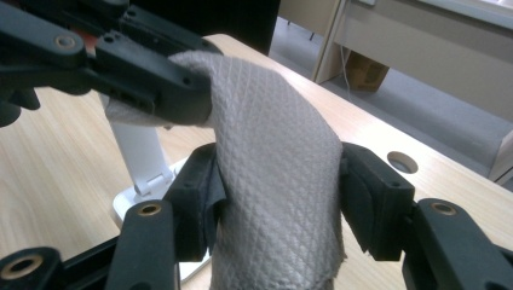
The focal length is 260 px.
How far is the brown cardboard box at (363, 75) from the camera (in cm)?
192.9
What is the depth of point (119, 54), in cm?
8.1
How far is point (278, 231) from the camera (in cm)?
8.3
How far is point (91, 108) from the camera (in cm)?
41.5
